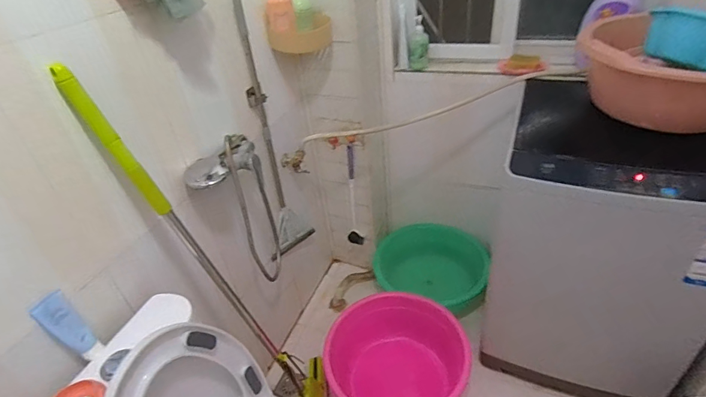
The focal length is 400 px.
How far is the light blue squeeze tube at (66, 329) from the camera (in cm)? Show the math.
Opposite edges: (42, 298), (92, 359)
Physical span: about 15.3 cm
Span in pixels = sqrt((92 - 42)^2 + (359 - 298)^2) = 79 px
Depth = focal length * physical span / span in pixels = 400 * 15.3 / 79 = 77.5 cm
